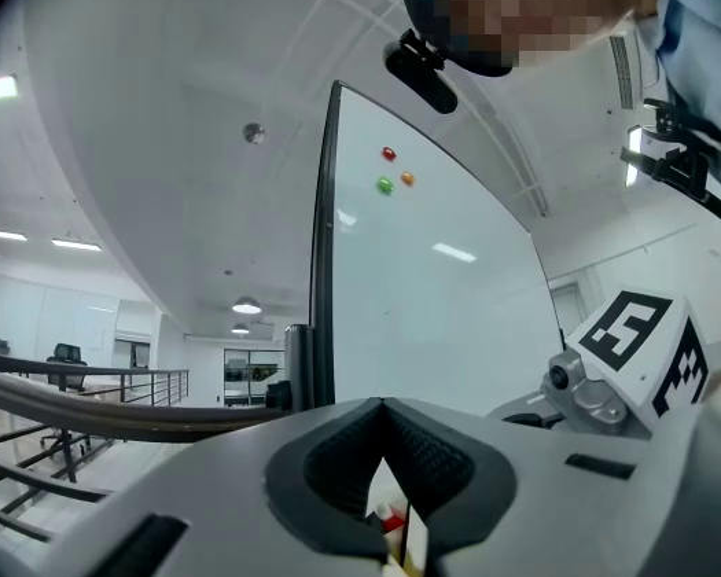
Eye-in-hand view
the depth at pixel <499, 136>?
=> The camera sees pixel <499, 136> at a depth of 1.891 m.
Pixel <364, 227> and pixel <515, 289>: how much farther off is the second one?
=> Relative to pixel <364, 227>, pixel <515, 289> is further back by 0.253 m.
Where along the depth axis is pixel <331, 204>, counting from the camera?
=> In camera coordinates, pixel <331, 204> has a depth of 0.241 m.
Guess how far pixel <562, 246> is from the lens.
=> Pixel <562, 246> is at a depth of 2.893 m.
Say the depth of pixel <308, 389>.
=> Along the camera's viewing axis, pixel <308, 389> is 0.149 m out.
Depth of pixel <212, 245> from the viewer?
=> Seen from the camera, pixel <212, 245> lies at a depth of 3.123 m.
How far does pixel <331, 204> sit from pixel <562, 246>?
=> The vector from pixel <562, 246> to pixel <331, 204> has a length of 4.744 m.
Please estimate how far pixel <499, 136> lies from pixel <364, 227>.
=> Pixel <499, 136> and pixel <364, 227> sit about 2.933 m from each other.
